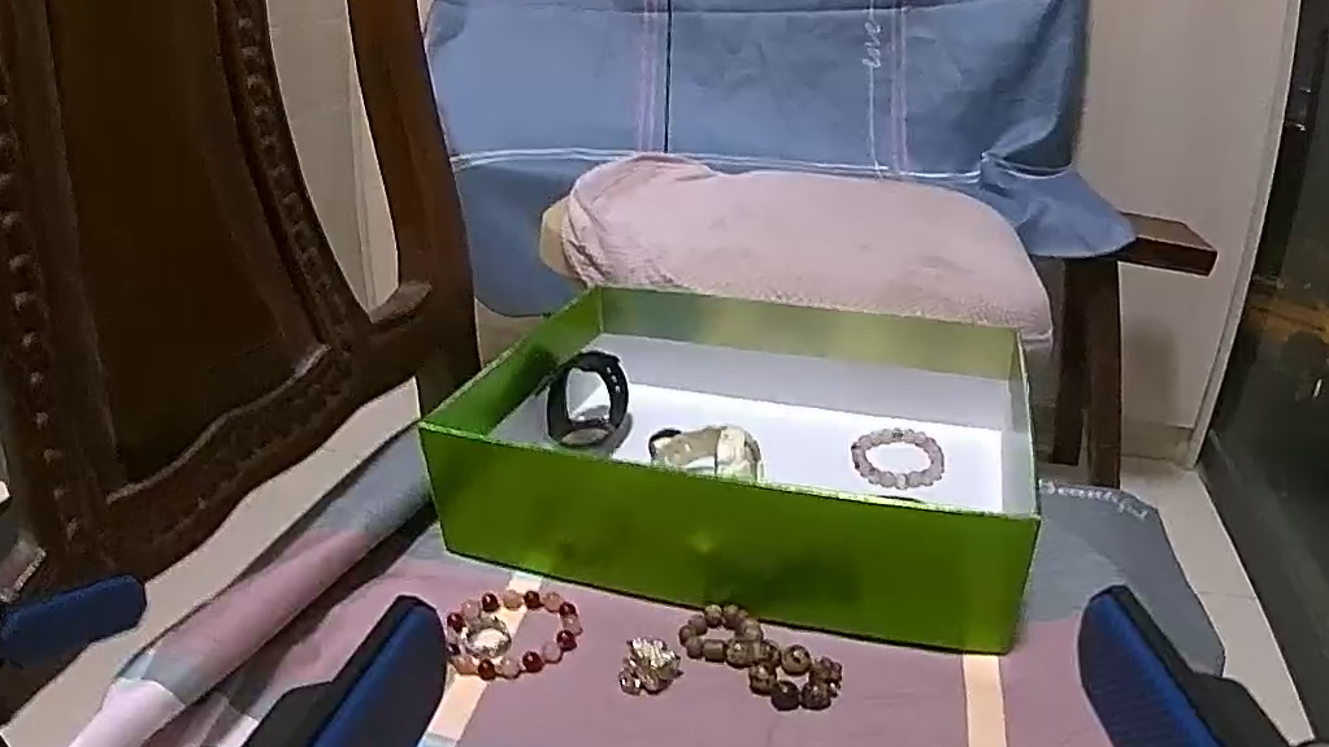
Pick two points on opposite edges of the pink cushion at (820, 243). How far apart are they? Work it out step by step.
Actual span ≈ 37.0 cm
Edge pixels: (568, 205), (1038, 277)
Span in the image = √((1038 − 568)² + (277 − 205)²) = 475 px
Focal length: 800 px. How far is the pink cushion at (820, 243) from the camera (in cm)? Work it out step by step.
Depth = focal length × actual span ÷ span in the image = 800 × 37.0 ÷ 475 = 62.3 cm
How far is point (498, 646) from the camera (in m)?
0.31
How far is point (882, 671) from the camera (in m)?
0.31
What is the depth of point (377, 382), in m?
0.38
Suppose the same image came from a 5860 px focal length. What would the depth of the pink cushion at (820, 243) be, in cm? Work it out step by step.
Depth = focal length × actual span ÷ span in the image = 5860 × 37.0 ÷ 475 = 456.5 cm
